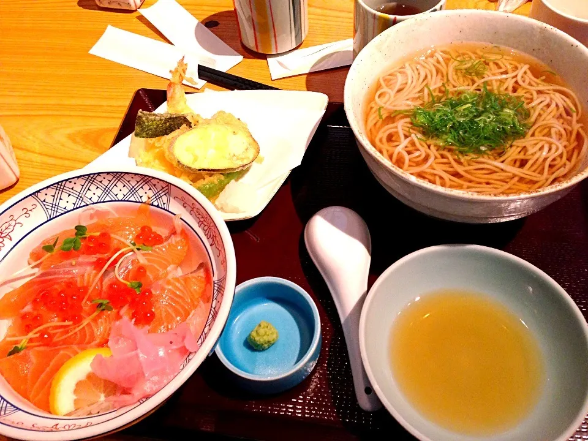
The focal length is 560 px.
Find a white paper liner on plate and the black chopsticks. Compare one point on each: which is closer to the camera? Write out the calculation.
White paper liner on plate: pixel (271, 133), depth: about 48.7 cm
Black chopsticks: pixel (229, 80), depth: about 53.7 cm
Comparison: 48.7 < 53.7
Closer to the camera: white paper liner on plate
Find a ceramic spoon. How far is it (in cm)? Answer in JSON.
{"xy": [345, 280], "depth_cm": 38.4}
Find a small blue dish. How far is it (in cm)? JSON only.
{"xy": [288, 344], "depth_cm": 36.6}
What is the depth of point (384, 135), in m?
0.426
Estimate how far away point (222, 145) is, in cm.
45.6
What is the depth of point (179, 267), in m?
0.378
